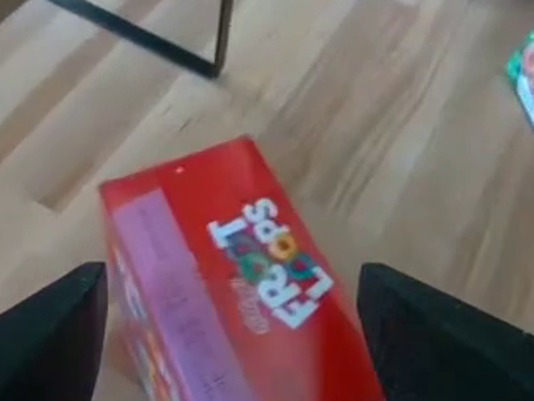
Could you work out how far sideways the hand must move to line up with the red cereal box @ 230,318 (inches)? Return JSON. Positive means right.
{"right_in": -0.1}
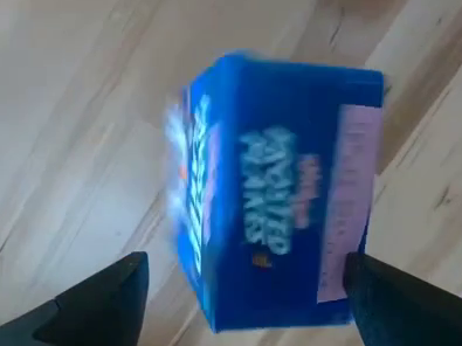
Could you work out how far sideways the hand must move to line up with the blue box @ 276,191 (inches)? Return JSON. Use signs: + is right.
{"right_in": 0.2}
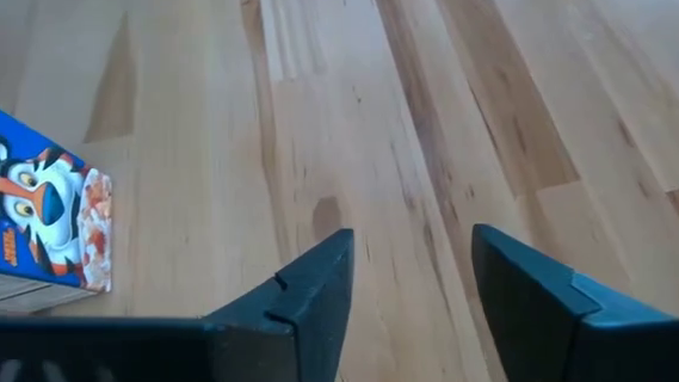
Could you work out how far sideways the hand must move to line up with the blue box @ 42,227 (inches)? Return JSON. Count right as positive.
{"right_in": -6.5}
